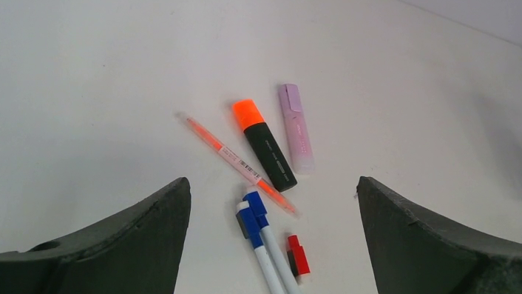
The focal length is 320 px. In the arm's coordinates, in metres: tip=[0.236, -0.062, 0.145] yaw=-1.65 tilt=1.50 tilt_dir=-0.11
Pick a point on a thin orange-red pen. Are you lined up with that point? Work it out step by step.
Thin orange-red pen: at (241, 166)
Going straight down, the gripper lands at: (211, 262)
Offset right in the picture ≈ 0.018 m
Offset up in the picture ≈ 0.092 m
Picture right, in the arm's axes = (cos(yaw), sin(yaw)) = (cos(-1.65), sin(-1.65)) = (-0.079, -0.997)
Picture up, in the arm's axes = (-sin(yaw), cos(yaw)) = (0.997, -0.079)
Move = offset right × picture right + offset up × picture up = 0.018 × (-0.079, -0.997) + 0.092 × (0.997, -0.079) = (0.090, -0.025) m
Goal = tip + move = (0.236, -0.062) + (0.090, -0.025) = (0.326, -0.087) m
Length of the move = √(0.090² + (-0.025)²) = 0.093 m
Lined up (within 0.02 m)? 0.093 ≥ 0.02, so no
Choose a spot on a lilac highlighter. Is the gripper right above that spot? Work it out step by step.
Lilac highlighter: at (302, 159)
Going straight down, the gripper lands at: (211, 262)
Offset right in the picture ≈ 0.082 m
Offset up in the picture ≈ 0.113 m
Picture right, in the arm's axes = (cos(yaw), sin(yaw)) = (cos(-1.65), sin(-1.65)) = (-0.079, -0.997)
Picture up, in the arm's axes = (-sin(yaw), cos(yaw)) = (0.997, -0.079)
Move = offset right × picture right + offset up × picture up = 0.082 × (-0.079, -0.997) + 0.113 × (0.997, -0.079) = (0.106, -0.091) m
Goal = tip + move = (0.236, -0.062) + (0.106, -0.091) = (0.342, -0.153) m
Length of the move = √(0.106² + (-0.091)²) = 0.140 m
Lined up (within 0.02 m)? 0.140 ≥ 0.02, so no
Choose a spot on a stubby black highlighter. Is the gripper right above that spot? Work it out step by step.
Stubby black highlighter: at (258, 135)
Going straight down, the gripper lands at: (211, 262)
Offset right in the picture ≈ 0.030 m
Offset up in the picture ≈ 0.125 m
Picture right, in the arm's axes = (cos(yaw), sin(yaw)) = (cos(-1.65), sin(-1.65)) = (-0.079, -0.997)
Picture up, in the arm's axes = (-sin(yaw), cos(yaw)) = (0.997, -0.079)
Move = offset right × picture right + offset up × picture up = 0.030 × (-0.079, -0.997) + 0.125 × (0.997, -0.079) = (0.122, -0.040) m
Goal = tip + move = (0.236, -0.062) + (0.122, -0.040) = (0.358, -0.102) m
Length of the move = √(0.122² + (-0.040)²) = 0.128 m
Lined up (within 0.02 m)? 0.128 ≥ 0.02, so no
